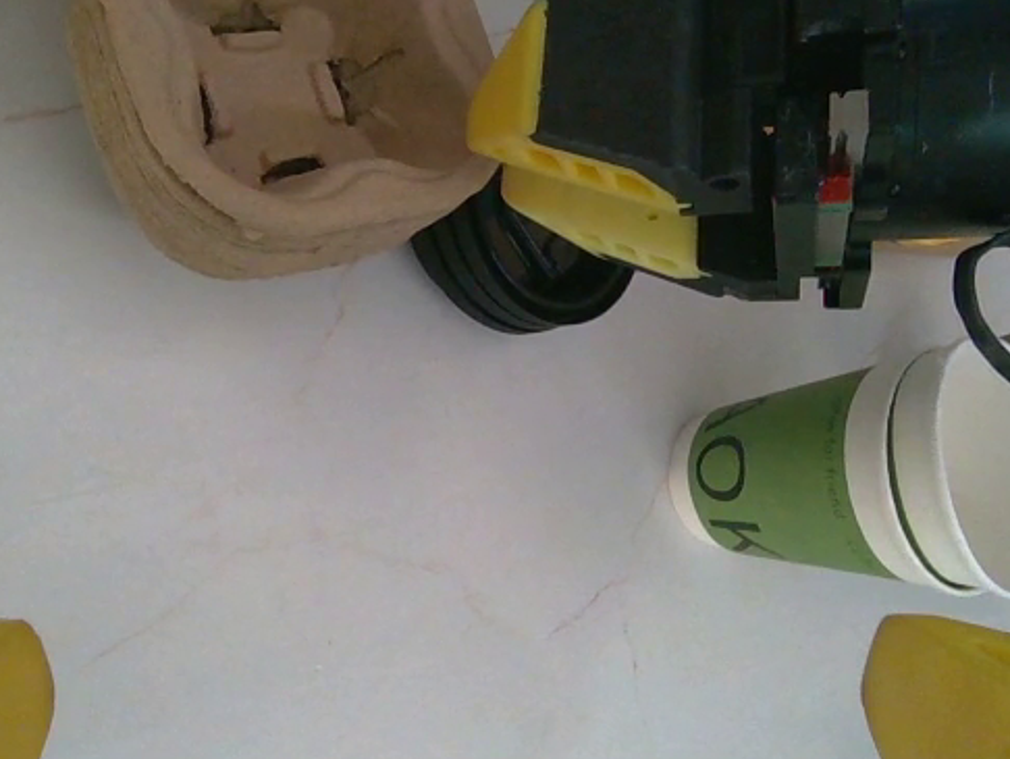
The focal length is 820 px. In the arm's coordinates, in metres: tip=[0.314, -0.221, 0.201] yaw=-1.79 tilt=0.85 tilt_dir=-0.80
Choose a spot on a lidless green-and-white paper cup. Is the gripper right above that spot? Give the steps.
Lidless green-and-white paper cup: at (857, 483)
Spot straight below the gripper: (135, 595)
Gap right in the picture ≈ 0.210 m
Gap up in the picture ≈ 0.032 m
Picture right, in the arm's axes = (cos(yaw), sin(yaw)) = (cos(-1.79), sin(-1.79)) = (-0.217, -0.976)
Picture up, in the arm's axes = (-sin(yaw), cos(yaw)) = (0.976, -0.217)
Move = gap right · picture right + gap up · picture up = 0.210 · (-0.217, -0.976) + 0.032 · (0.976, -0.217) = (-0.014, -0.212) m
New position = tip + move = (0.314, -0.221) + (-0.014, -0.212) = (0.300, -0.433) m
Distance to move = √((-0.014)² + (-0.212)²) = 0.212 m
Lined up (within 0.02 m)? 0.212 ≥ 0.02, so no
